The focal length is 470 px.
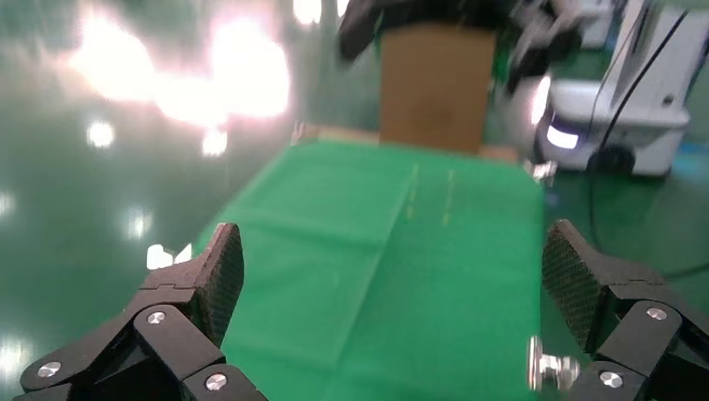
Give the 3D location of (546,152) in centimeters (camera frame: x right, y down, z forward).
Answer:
(89.1, -22.0, 217.2)

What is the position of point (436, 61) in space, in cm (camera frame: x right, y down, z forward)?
(28.1, -48.0, 162.7)

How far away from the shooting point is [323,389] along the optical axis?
0.60 meters

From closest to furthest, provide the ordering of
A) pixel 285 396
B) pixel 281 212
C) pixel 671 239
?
pixel 285 396 < pixel 281 212 < pixel 671 239

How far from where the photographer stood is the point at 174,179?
2.22 metres

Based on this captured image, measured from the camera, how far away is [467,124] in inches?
68.34

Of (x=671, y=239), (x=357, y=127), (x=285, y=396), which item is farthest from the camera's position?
(x=357, y=127)

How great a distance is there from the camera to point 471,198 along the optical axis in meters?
0.94

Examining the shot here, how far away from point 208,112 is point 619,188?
2.20 metres

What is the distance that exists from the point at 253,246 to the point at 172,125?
206.4 centimetres

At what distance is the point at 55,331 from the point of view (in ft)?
4.93

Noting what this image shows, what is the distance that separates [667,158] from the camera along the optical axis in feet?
6.61

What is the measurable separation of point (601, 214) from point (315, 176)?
137.6 cm

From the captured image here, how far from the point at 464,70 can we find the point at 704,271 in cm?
111.9

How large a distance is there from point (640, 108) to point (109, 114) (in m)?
2.71

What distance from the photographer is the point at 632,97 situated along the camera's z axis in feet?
6.33

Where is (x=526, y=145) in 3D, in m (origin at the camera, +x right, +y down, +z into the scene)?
(0.875, -0.279, 2.376)

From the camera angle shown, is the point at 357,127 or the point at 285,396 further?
the point at 357,127

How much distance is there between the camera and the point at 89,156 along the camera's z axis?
7.724ft

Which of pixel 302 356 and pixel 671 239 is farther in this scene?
pixel 671 239

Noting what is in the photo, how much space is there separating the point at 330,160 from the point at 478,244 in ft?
1.30

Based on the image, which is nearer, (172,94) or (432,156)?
(432,156)

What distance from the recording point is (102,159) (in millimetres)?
2335
